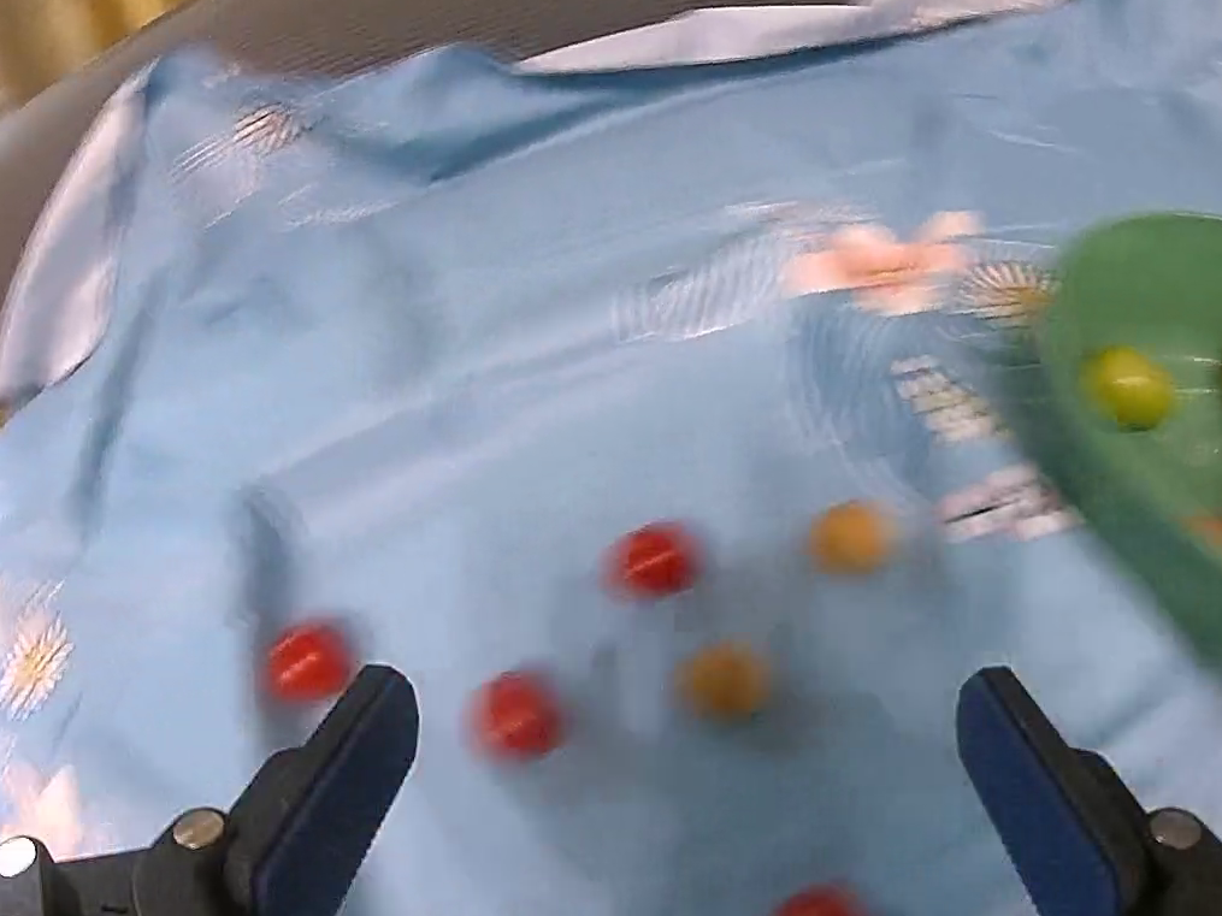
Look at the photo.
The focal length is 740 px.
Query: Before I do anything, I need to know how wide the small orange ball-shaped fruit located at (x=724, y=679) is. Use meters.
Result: 0.029 m wide.
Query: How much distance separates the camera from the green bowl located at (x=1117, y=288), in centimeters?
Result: I'd say 26.8 cm.
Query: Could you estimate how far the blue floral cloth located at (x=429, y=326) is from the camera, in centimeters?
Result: 35.0 cm or so.
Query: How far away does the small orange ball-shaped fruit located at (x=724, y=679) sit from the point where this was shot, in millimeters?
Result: 219 mm, roughly.
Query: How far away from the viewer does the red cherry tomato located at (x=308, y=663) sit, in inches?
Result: About 9.1 in from the camera.
